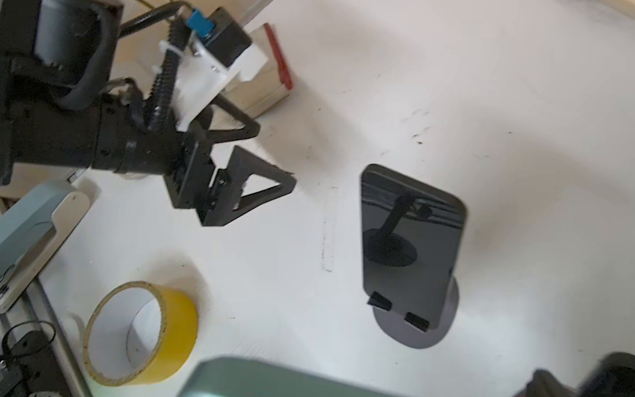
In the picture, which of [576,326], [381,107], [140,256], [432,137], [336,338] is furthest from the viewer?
[140,256]

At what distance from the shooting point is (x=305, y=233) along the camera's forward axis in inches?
17.31

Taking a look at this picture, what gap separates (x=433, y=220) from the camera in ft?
0.76

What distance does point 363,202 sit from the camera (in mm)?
258

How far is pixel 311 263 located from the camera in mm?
427

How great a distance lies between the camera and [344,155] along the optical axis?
0.45 metres

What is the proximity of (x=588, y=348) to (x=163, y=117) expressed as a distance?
39.6 cm

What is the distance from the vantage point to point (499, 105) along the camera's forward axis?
0.41 m

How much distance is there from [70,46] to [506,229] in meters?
0.38

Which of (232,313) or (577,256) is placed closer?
(577,256)

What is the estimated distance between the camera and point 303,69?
51.8 cm

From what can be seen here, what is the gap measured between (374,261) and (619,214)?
25.1cm

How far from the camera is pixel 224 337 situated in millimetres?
435

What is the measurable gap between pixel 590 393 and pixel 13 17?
375mm

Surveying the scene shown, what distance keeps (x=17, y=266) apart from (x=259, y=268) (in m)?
0.30

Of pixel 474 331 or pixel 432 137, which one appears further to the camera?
pixel 432 137

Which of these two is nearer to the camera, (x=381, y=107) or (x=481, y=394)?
(x=481, y=394)

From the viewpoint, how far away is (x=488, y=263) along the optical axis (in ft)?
1.19

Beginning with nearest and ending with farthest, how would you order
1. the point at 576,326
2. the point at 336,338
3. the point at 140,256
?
the point at 576,326, the point at 336,338, the point at 140,256

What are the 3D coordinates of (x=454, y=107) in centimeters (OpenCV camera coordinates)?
(16.1, -9.9, 42.9)

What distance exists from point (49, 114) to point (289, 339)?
0.27 m

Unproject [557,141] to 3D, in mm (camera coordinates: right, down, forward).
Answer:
(256, -57, 378)

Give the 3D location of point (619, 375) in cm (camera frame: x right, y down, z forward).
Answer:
(14.6, 8.1, 17.1)
